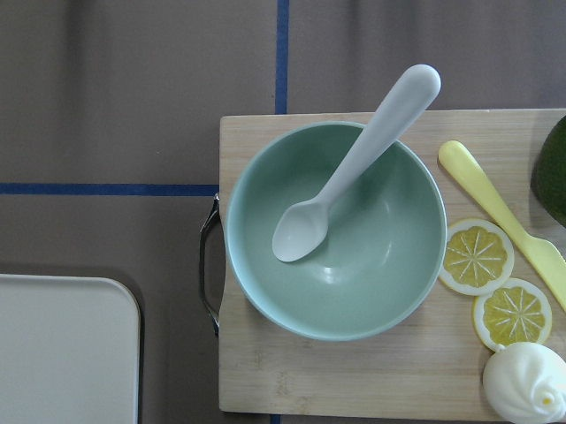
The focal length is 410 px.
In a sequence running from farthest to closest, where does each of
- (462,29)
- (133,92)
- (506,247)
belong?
(133,92) → (462,29) → (506,247)

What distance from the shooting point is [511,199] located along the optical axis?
31.3 cm

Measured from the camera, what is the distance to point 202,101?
1.150 ft

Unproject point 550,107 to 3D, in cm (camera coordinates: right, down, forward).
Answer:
(21.3, -8.3, 32.6)

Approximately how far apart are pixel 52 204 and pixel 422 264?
312mm

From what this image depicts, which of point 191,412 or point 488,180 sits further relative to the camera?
point 191,412

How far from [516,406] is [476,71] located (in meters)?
0.254

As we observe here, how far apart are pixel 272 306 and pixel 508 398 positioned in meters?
0.179

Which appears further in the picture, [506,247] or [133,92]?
[133,92]

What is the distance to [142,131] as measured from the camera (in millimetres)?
355

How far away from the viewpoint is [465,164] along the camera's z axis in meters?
0.313

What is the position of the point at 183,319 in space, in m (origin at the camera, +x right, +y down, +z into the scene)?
(-0.086, 0.093, 0.349)

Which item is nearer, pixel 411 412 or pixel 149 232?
pixel 411 412

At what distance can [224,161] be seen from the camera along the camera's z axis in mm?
330

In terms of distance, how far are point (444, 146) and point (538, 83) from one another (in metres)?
0.097

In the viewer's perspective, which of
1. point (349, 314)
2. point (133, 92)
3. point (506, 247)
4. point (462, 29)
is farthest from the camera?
point (133, 92)

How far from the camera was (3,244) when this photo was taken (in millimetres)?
364

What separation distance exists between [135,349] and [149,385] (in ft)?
0.109

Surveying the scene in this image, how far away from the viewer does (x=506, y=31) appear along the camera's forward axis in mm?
330

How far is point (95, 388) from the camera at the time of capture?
13.84 inches

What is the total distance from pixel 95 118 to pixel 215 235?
0.148 metres

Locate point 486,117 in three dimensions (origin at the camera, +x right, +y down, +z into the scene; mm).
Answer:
(157, -72, 316)

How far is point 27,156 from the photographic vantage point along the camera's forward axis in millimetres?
363
